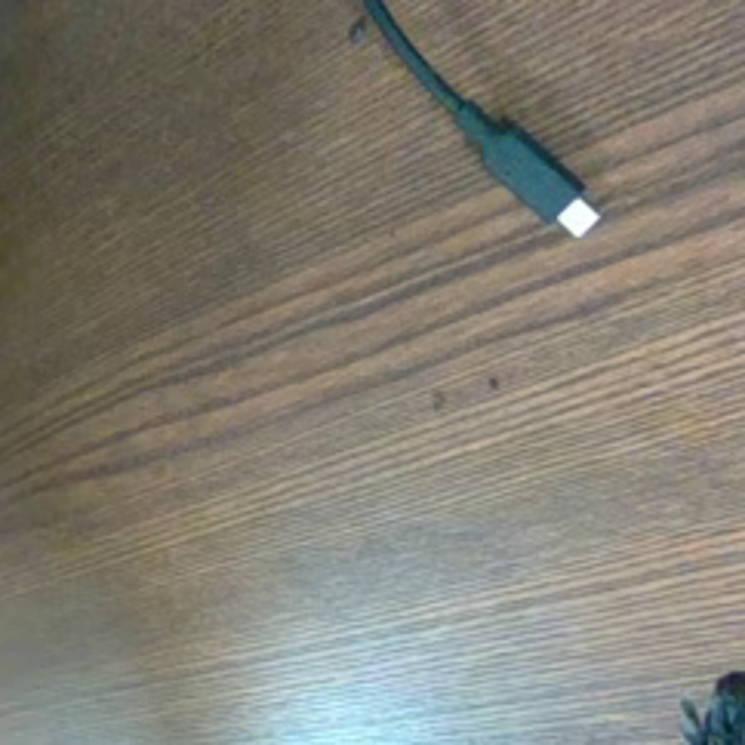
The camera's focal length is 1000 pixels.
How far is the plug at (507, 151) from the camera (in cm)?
23.7
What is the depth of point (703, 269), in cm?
22.4
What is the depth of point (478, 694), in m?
0.277
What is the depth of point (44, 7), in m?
0.302
